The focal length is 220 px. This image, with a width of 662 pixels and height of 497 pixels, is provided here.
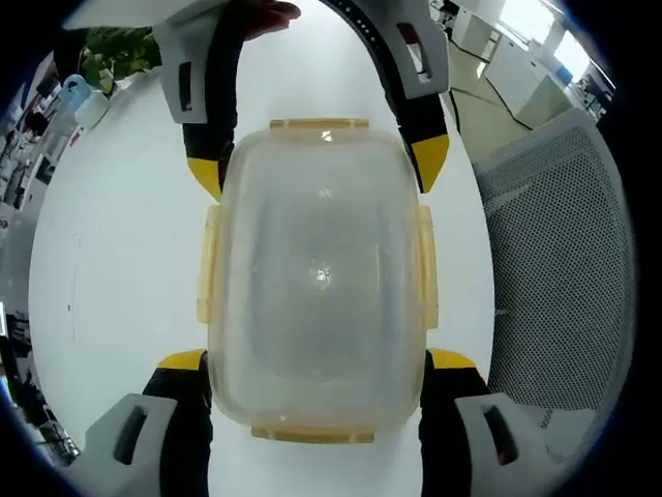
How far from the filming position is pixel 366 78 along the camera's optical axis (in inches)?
9.07

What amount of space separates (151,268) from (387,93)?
0.827 ft

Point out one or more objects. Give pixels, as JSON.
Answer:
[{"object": "small bottle", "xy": [71, 94]}, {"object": "white table", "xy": [103, 238]}, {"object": "clear plastic container", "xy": [316, 280]}, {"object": "plant", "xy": [115, 57]}]

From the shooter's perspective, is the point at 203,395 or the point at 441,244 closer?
the point at 203,395

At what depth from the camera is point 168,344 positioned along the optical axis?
0.523 feet

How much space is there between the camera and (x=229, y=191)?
129 mm

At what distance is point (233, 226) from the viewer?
0.427 feet

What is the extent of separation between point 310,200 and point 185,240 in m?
0.135

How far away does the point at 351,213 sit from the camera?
0.443ft

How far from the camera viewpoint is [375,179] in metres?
0.136

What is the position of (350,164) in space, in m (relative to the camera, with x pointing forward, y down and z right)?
(0.138, -0.058, 0.017)

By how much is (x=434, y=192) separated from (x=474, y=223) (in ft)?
0.171

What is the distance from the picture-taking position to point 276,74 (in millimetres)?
237

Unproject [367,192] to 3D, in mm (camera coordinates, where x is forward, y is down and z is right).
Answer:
(136, -38, 27)

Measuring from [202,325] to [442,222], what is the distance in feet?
0.777

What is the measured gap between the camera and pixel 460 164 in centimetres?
19.6

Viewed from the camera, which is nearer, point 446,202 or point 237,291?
point 237,291
